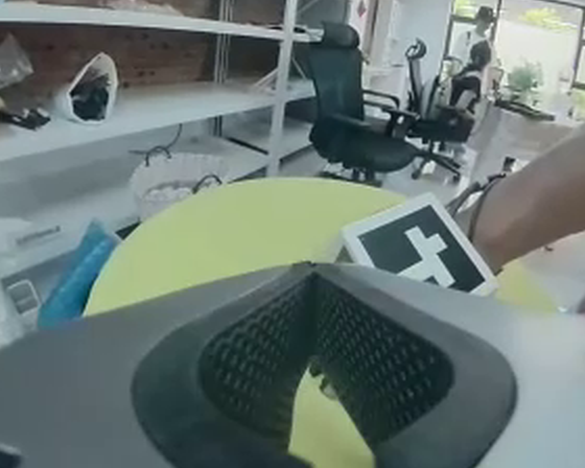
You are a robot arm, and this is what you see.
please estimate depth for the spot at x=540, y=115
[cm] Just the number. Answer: 141.0
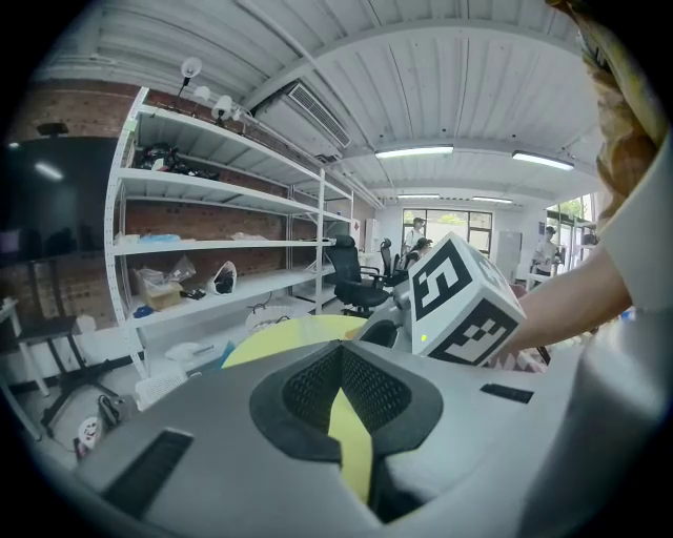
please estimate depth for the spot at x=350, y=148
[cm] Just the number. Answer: 268.4
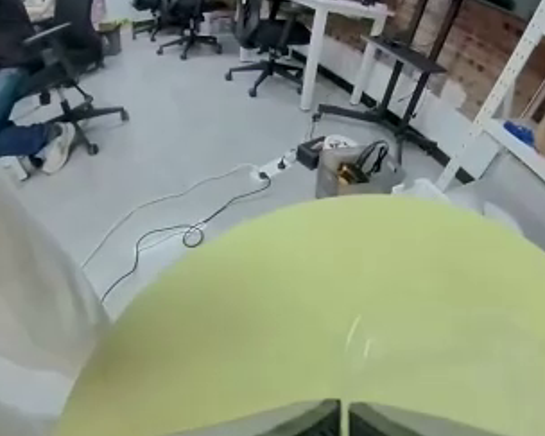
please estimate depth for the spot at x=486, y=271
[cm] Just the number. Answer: 22.3
